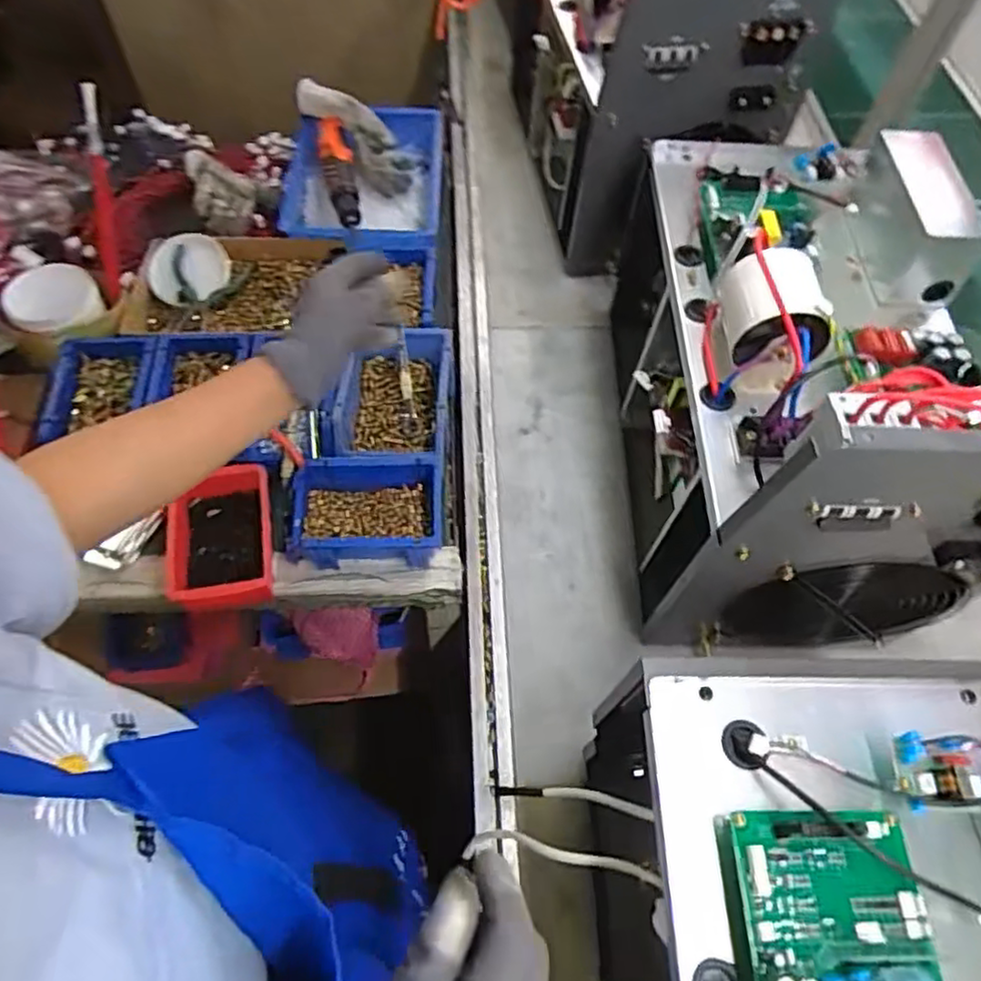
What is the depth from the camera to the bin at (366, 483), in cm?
71.3
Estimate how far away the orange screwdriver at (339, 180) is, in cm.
93.5
